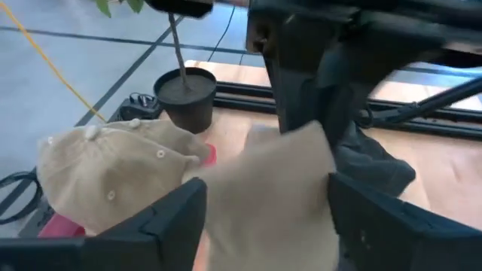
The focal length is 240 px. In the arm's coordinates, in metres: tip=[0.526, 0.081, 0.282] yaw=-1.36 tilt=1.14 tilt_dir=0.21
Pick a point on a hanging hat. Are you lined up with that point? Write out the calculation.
Hanging hat: at (272, 187)
Going straight down, the gripper lands at: (265, 180)
Offset right in the picture: about 0.003 m
Offset up in the picture: about -0.004 m
Picture right, in the arm's axes = (cos(yaw), sin(yaw)) = (cos(-1.36), sin(-1.36)) = (0.209, -0.978)
Picture up, in the arm's axes = (-sin(yaw), cos(yaw)) = (0.978, 0.209)
Move = offset right * picture right + offset up * picture up = 0.003 * (0.209, -0.978) + (-0.004) * (0.978, 0.209) = (-0.003, -0.004) m
Target = tip + move = (0.526, 0.081) + (-0.003, -0.004) = (0.523, 0.077) m
Length of the move = sqrt((-0.003)^2 + (-0.004)^2) = 0.005 m
Lined up (within 0.02 m)? 0.005 < 0.02, so yes
